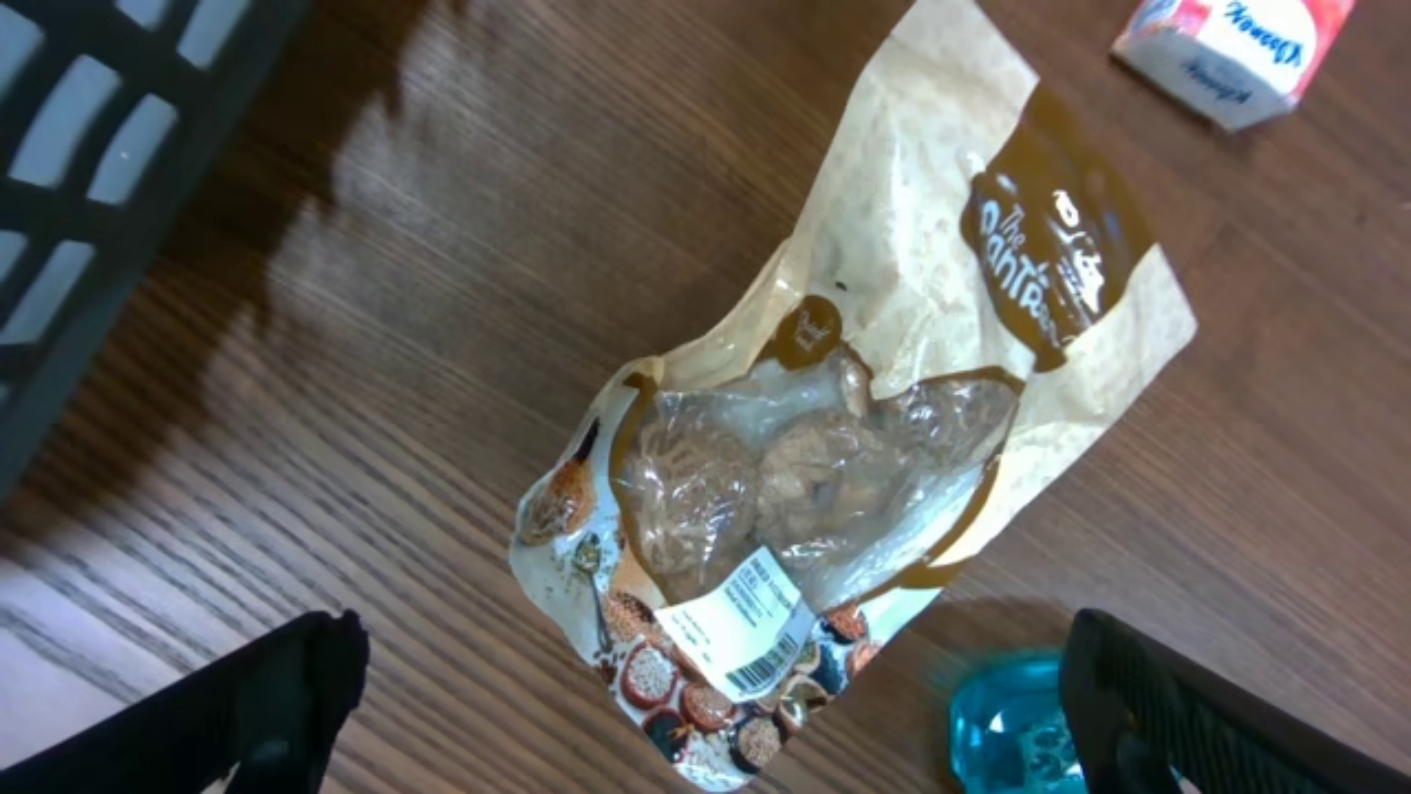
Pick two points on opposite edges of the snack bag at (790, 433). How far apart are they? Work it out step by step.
True span ≈ 20.9 cm
Opposite edges: (575, 646), (1086, 143)
Apparent span = √((1086 − 575)² + (646 − 143)²) = 717 px
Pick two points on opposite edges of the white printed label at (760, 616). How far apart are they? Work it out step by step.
True span ≈ 3.7 cm
Opposite edges: (698, 663), (797, 589)
Apparent span = √((797 − 698)² + (663 − 589)²) = 124 px
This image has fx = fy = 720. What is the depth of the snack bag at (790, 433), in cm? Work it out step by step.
Distance from the camera = focal length × true span / apparent span = 720 × 20.9 / 717 = 21.0 cm
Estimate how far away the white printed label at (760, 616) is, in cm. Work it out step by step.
Distance from the camera = focal length × true span / apparent span = 720 × 3.7 / 124 = 21.5 cm
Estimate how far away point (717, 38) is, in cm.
22.3
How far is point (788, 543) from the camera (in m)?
0.205
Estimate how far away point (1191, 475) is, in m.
0.257
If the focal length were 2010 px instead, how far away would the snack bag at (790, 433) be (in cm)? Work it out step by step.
Distance from the camera = focal length × true span / apparent span = 2010 × 20.9 / 717 = 58.6 cm
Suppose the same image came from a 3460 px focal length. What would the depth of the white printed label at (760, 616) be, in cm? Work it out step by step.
Distance from the camera = focal length × true span / apparent span = 3460 × 3.7 / 124 = 103.2 cm
